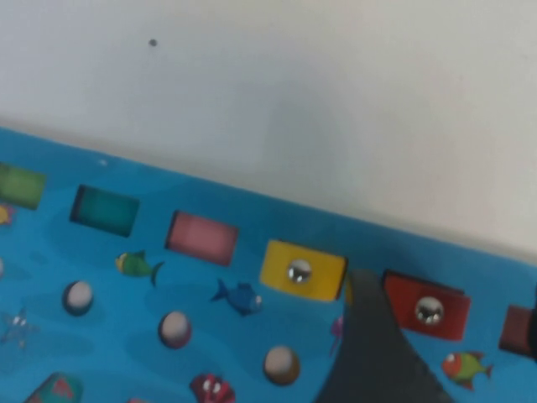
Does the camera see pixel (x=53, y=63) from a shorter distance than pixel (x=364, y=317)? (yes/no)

No.

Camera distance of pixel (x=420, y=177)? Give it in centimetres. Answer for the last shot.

Roughly 18.7 cm.

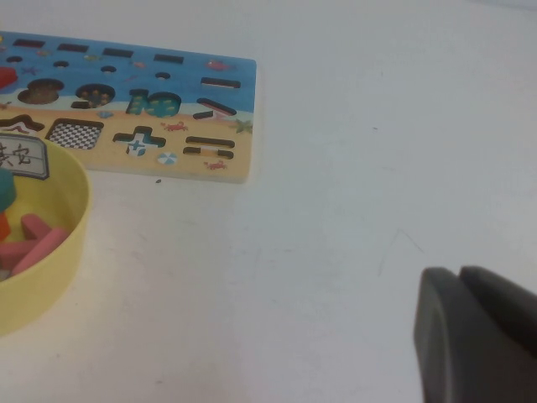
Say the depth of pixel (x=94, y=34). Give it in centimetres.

Roughly 50.4 cm.

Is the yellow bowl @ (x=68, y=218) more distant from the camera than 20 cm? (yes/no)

Yes.

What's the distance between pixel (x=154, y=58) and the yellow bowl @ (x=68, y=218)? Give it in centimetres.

Roughly 23.2 cm.

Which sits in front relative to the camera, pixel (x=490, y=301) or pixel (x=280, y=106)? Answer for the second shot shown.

Pixel (x=490, y=301).

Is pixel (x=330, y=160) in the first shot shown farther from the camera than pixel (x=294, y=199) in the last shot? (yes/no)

No.

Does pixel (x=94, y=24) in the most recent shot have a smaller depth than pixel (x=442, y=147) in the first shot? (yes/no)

No.

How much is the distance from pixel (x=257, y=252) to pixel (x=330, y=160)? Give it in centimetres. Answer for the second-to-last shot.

Roughly 4.5 cm.

